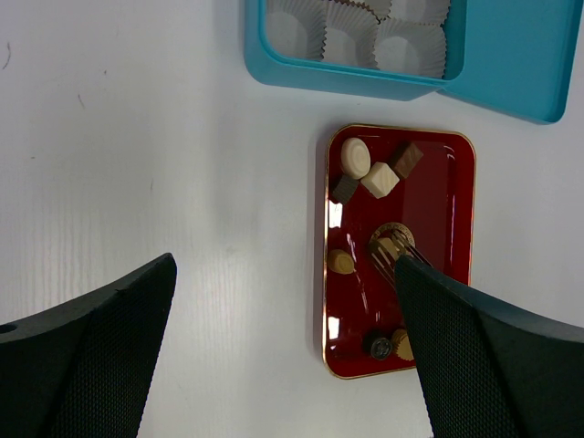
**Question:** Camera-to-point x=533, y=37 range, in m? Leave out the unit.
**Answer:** 0.401

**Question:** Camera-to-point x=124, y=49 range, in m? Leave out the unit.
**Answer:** 0.278

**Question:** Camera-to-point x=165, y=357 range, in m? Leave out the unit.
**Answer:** 0.304

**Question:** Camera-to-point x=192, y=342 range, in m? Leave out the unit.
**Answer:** 0.311

